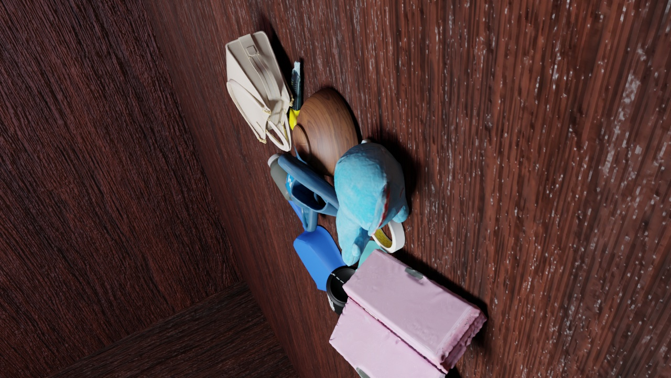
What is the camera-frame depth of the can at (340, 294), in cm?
95.8
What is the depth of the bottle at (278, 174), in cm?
108.7
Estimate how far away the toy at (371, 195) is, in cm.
66.5
